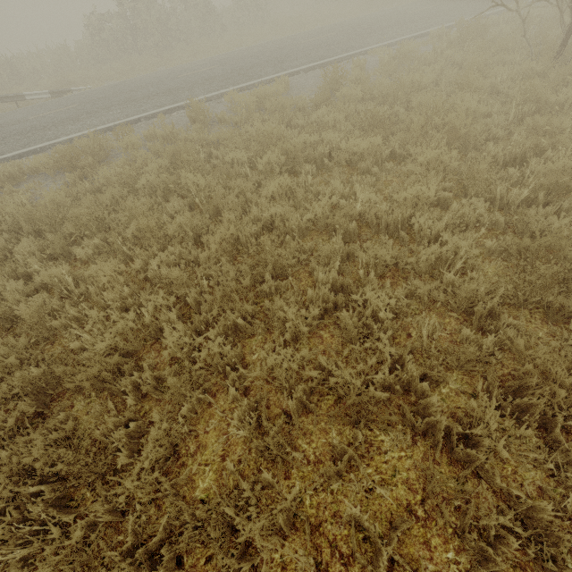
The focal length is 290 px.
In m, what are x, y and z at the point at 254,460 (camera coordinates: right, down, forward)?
(-0.28, 1.56, 2.56)

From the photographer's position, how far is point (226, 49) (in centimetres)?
1598

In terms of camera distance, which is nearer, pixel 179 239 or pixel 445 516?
pixel 445 516

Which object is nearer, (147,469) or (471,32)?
(147,469)

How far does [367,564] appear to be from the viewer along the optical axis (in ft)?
6.23

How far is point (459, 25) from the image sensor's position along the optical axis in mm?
10000

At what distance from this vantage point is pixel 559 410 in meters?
2.13

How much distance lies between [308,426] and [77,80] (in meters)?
20.8

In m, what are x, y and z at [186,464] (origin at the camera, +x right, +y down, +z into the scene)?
(-0.91, 1.64, 2.62)

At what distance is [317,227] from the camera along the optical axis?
4457 mm

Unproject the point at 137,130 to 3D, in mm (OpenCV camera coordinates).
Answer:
(-4597, -4791, 8836)

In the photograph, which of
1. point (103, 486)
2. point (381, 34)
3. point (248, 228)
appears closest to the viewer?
point (103, 486)

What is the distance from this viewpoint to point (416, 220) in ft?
12.8

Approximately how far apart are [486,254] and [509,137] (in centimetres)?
371

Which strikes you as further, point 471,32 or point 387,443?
point 471,32

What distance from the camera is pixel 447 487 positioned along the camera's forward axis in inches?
88.2

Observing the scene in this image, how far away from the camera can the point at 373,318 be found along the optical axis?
10.0 ft

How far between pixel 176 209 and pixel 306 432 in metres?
4.31

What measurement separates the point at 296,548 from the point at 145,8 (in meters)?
24.4

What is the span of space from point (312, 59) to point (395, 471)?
13285 millimetres

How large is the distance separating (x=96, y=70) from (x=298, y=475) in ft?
76.1

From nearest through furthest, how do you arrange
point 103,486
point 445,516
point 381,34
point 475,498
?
point 445,516 → point 475,498 → point 103,486 → point 381,34

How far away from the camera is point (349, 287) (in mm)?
3459
